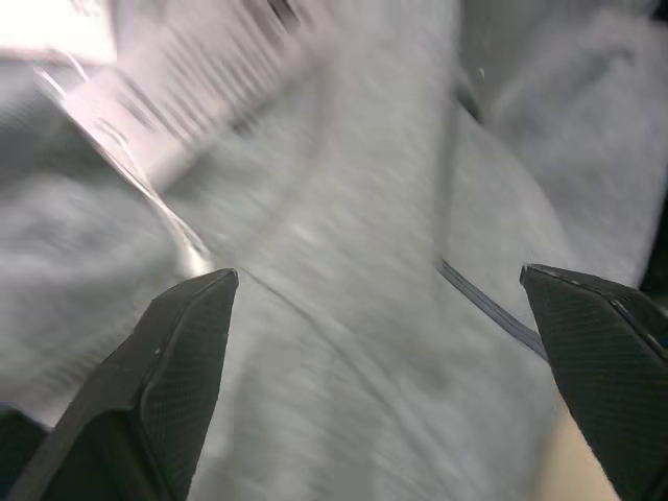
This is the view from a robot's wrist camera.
The spot at pixel (153,335) or the spot at pixel (310,266), farther from camera? Format: JSON -> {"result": "spot at pixel (310,266)"}
please estimate depth for the spot at pixel (127,364)
Give it in millimeters. Format: JSON -> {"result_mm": 64}
What is the distance between the camera and the spot at pixel (623,289) (millimeters)? Format: JSON -> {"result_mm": 78}
Could you estimate how far the spot at pixel (187,319) is from the camera (millimeters)? Format: JSON -> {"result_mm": 73}
